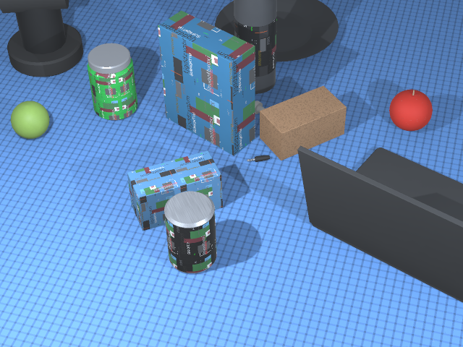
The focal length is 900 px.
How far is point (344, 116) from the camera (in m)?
1.561
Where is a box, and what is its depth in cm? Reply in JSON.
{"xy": [302, 122], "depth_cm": 151.9}
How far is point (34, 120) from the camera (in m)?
1.553
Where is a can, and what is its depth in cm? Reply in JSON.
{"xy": [191, 231], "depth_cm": 129.8}
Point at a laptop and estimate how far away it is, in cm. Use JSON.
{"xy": [391, 214], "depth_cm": 124.8}
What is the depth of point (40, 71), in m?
1.711
